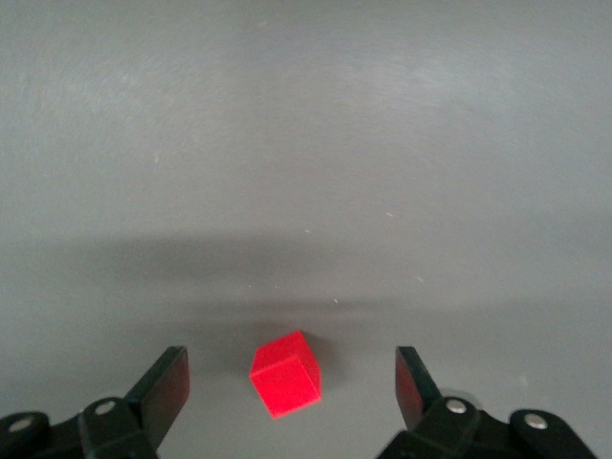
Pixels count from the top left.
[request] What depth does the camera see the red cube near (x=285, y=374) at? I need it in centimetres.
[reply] 22.2 cm
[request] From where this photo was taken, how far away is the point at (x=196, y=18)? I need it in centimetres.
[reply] 22.3 cm
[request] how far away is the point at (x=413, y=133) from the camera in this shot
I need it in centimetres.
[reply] 23.5 cm
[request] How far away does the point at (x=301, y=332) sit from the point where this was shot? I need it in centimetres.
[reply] 26.0 cm
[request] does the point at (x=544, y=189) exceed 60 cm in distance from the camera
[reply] No
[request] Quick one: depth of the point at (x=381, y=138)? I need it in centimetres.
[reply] 23.6 cm
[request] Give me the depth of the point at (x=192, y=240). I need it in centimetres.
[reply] 24.9 cm
